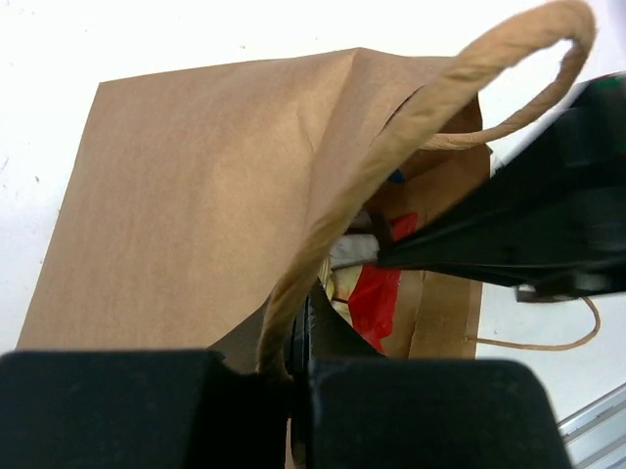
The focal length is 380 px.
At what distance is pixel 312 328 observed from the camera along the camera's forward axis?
94mm

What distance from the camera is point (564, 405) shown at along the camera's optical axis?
41.4 cm

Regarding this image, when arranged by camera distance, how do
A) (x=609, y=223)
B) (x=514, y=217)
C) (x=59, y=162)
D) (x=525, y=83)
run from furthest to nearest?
1. (x=525, y=83)
2. (x=59, y=162)
3. (x=514, y=217)
4. (x=609, y=223)

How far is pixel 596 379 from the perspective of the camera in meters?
0.422

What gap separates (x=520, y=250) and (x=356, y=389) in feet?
0.444

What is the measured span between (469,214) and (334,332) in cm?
10.1

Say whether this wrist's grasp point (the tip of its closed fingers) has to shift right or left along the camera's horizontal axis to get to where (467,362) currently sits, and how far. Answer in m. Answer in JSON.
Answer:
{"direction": "right", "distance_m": 0.021}

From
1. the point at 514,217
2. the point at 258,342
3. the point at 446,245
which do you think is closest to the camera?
the point at 258,342

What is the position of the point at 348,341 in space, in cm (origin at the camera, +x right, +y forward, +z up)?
(0.7, 8.6, -2.3)

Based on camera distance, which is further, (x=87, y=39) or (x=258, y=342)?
(x=87, y=39)

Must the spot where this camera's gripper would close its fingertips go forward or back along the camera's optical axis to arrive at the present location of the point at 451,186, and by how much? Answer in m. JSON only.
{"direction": "forward", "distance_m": 0.116}

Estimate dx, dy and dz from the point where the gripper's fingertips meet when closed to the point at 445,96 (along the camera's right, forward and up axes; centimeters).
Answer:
(2.7, -9.0, 4.6)

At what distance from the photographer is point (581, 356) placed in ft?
1.392

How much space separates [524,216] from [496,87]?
0.397 meters

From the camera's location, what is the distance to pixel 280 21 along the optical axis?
45.2cm

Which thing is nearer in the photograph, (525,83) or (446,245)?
(446,245)

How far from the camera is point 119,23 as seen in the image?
433mm

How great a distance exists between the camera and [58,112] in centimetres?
41.1

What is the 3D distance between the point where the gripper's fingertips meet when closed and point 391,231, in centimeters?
14.6

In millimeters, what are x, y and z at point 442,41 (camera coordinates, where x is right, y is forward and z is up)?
(153, 468, 243)

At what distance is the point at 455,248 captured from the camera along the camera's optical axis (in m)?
0.171

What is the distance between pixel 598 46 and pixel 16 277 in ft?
2.415

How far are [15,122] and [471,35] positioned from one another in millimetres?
539

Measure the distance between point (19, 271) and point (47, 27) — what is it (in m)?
0.274

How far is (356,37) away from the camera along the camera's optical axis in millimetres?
458

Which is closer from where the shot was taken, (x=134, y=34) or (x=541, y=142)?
(x=541, y=142)

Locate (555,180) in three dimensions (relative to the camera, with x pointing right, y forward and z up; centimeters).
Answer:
(7.9, 12.7, 1.9)
